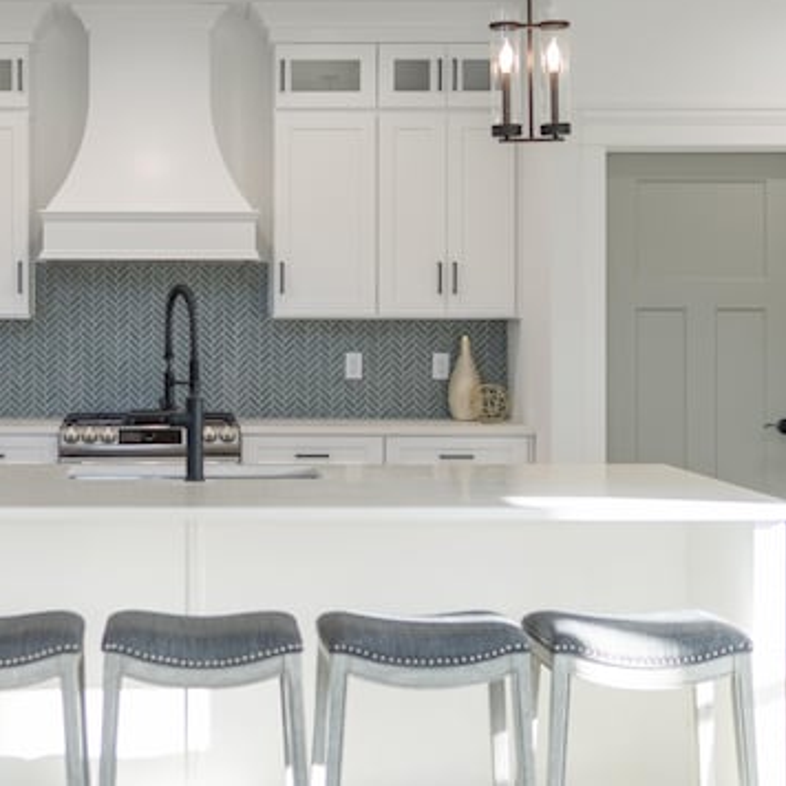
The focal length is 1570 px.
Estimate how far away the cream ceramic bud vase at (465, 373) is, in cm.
694.5
